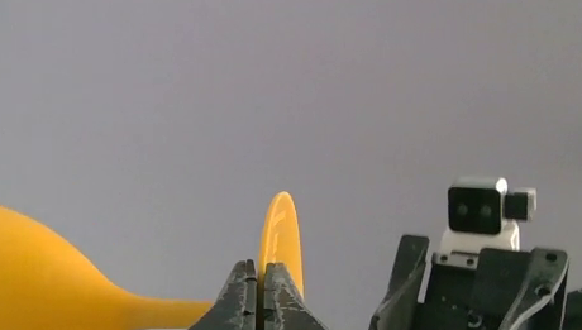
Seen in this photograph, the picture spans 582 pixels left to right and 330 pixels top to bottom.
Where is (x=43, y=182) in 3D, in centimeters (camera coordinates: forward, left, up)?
(81.6, 37.8, -2.7)

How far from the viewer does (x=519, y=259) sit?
39.0 cm

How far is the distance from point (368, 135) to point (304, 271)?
0.718 feet

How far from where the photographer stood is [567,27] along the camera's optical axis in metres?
0.718

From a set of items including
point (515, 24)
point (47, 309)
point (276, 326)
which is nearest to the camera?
point (276, 326)

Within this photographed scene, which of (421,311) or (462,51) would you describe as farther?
(462,51)

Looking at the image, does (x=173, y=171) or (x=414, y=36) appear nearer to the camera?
(x=414, y=36)

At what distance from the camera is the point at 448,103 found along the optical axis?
744 mm

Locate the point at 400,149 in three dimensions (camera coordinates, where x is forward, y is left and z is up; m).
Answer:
(0.759, -0.150, 0.020)

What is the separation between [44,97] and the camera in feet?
2.605

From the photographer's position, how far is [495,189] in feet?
1.391

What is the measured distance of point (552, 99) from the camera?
0.733 metres

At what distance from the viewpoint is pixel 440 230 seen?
77.2cm

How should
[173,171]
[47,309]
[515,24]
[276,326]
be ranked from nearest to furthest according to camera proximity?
[276,326] < [47,309] < [515,24] < [173,171]

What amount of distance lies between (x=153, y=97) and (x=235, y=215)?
0.206 m

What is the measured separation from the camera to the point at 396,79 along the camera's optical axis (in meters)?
0.745

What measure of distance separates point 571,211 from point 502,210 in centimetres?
39.6

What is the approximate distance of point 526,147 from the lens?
745 mm

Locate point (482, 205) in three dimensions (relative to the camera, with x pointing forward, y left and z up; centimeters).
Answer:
(43.0, -15.0, -3.2)

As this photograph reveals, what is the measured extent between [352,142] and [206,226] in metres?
0.247

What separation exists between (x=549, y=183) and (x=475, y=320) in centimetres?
43.1

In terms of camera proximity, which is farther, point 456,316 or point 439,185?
point 439,185

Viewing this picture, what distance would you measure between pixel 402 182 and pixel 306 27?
250mm
